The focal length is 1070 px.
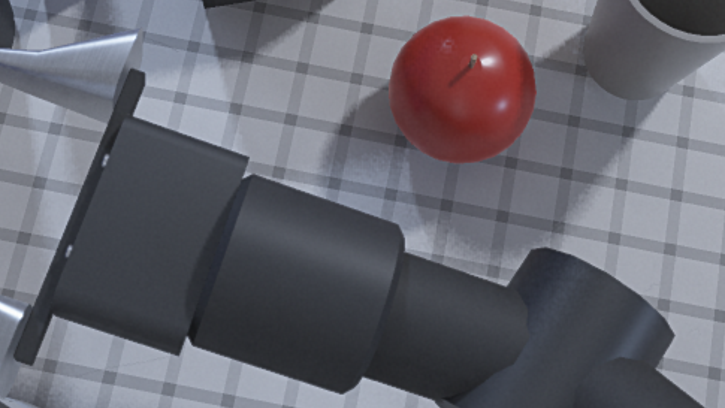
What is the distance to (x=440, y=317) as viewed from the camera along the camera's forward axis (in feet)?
1.21

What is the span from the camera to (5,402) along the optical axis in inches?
16.41

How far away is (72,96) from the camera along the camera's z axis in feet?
1.25

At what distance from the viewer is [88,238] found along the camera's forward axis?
36.0 centimetres

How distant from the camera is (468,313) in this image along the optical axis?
371 mm

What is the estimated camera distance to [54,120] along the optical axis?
508 mm

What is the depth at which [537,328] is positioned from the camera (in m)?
0.37

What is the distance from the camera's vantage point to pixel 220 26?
52.3 centimetres

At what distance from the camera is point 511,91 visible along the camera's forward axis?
46.0cm
